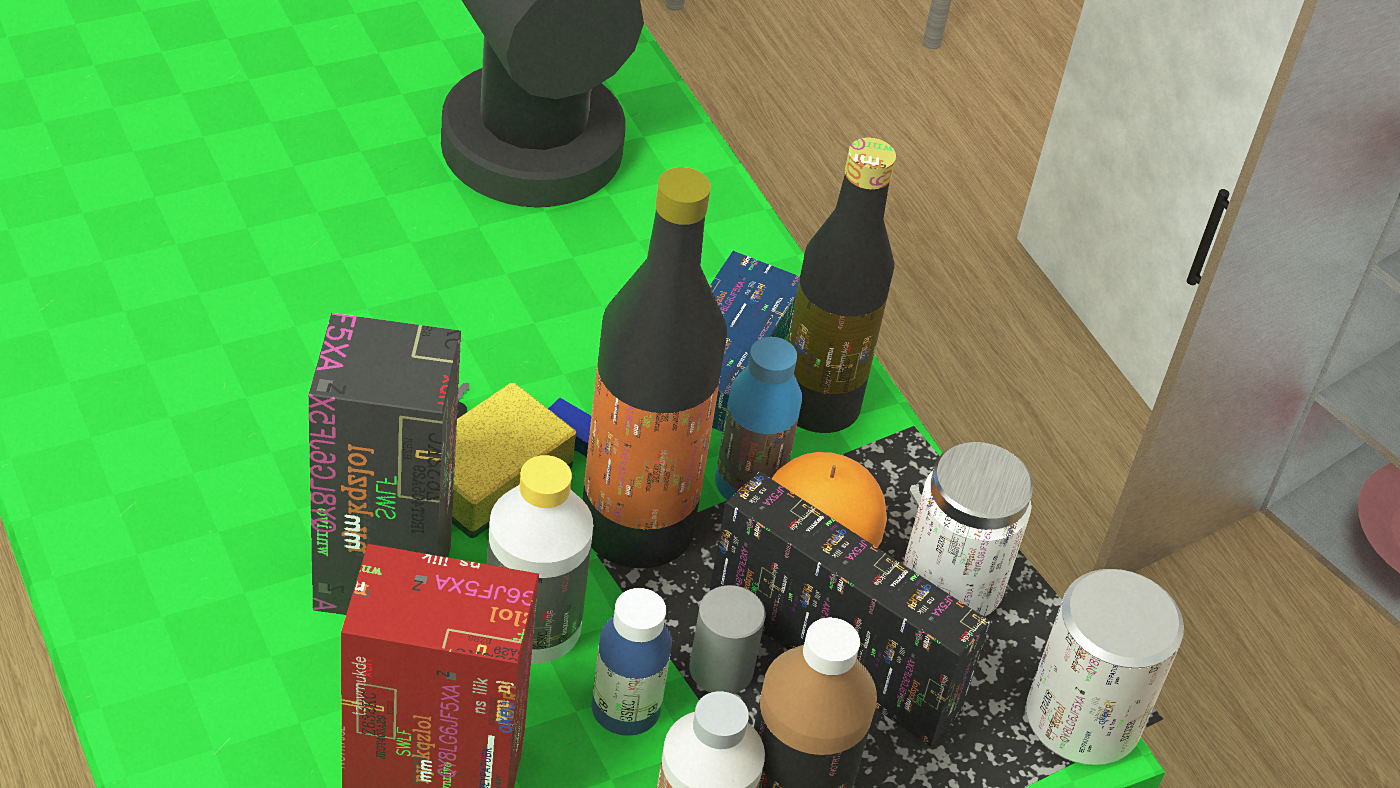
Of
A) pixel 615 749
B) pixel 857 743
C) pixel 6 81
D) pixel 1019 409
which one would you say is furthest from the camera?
pixel 1019 409

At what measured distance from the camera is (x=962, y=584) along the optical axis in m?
1.471

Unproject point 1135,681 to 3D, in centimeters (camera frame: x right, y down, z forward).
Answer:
(25.8, 17.0, 137.2)

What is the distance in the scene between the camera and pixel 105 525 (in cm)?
148.5

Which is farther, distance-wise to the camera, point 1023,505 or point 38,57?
point 38,57

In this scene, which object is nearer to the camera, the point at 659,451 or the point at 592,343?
the point at 659,451

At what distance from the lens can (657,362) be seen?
1.370m

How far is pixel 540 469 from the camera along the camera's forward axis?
1366 millimetres

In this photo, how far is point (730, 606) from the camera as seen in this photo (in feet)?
4.649

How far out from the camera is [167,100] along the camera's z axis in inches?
69.69

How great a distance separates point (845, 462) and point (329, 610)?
0.341 meters

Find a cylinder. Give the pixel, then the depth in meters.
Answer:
(727, 639), 1.403 meters

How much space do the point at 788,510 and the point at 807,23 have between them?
6.732 feet

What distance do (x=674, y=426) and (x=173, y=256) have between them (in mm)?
453

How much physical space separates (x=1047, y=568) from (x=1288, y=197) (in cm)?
60.5

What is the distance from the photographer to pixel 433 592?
1.262 meters

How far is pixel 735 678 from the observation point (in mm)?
1434

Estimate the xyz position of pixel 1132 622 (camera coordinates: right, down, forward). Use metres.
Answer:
(0.258, 0.136, 1.379)
